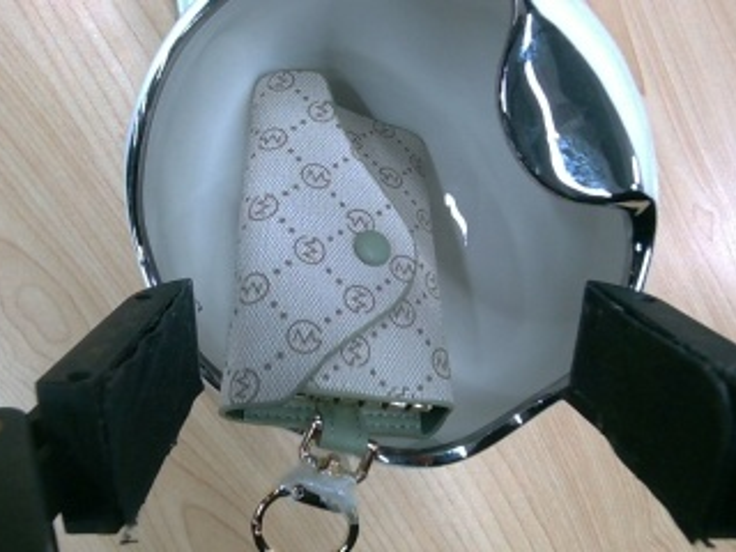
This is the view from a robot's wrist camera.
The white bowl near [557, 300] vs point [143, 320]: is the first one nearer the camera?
No.
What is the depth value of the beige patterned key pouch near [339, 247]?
133 mm.
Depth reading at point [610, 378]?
86 mm.
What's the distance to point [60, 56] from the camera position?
175 mm.
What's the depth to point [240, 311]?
121 mm.
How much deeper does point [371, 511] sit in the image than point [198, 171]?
77 mm.
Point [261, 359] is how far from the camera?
113 mm.
